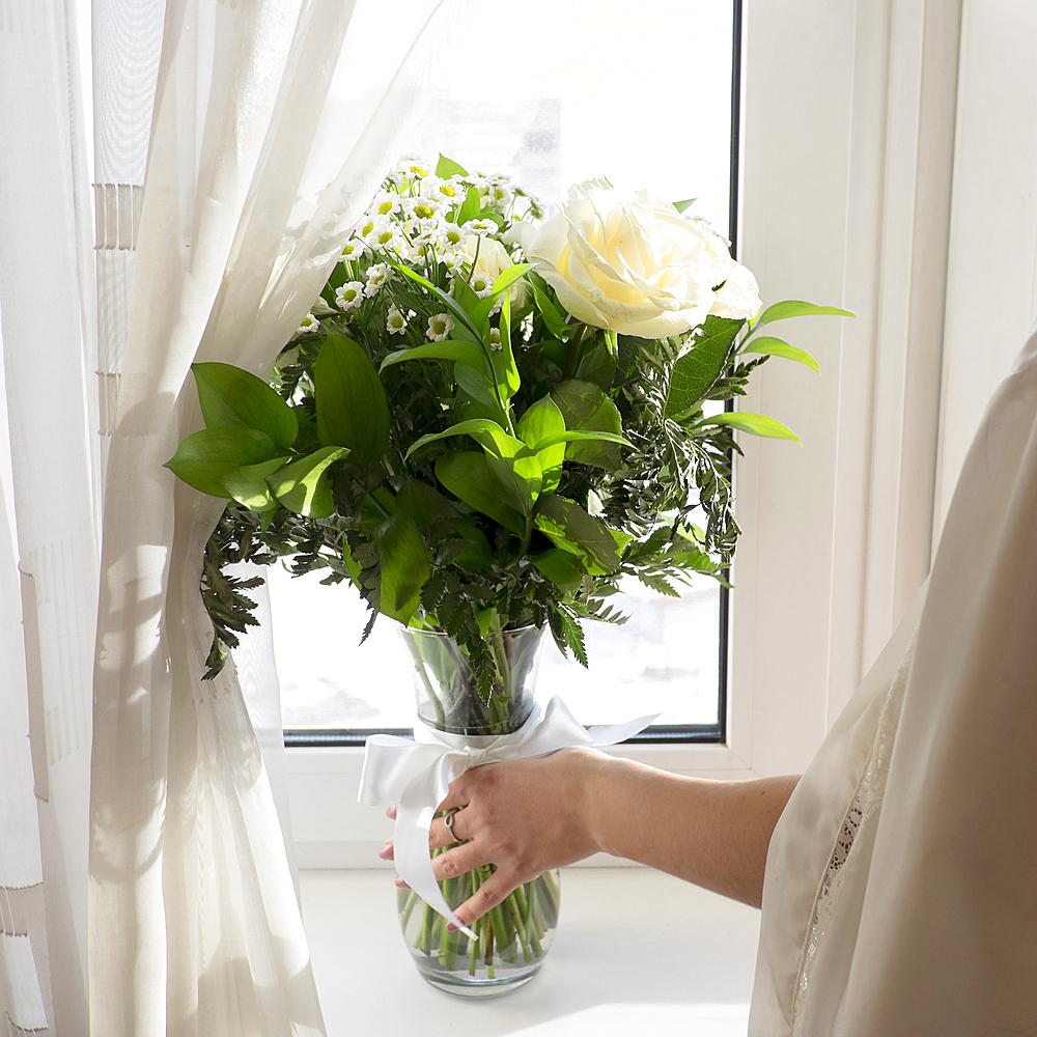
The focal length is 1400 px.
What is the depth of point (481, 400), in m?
0.795
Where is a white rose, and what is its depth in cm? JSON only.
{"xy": [633, 262], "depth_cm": 79.4}
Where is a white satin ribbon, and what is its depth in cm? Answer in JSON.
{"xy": [445, 764], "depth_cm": 93.7}
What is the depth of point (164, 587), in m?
0.823
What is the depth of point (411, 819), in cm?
93.6
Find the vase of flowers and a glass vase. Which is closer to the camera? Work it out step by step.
Vase of flowers: at (492, 443), depth ≈ 77.5 cm
Glass vase: at (531, 900), depth ≈ 100.1 cm
Compare the depths: 77.5 < 100.1
Answer: vase of flowers
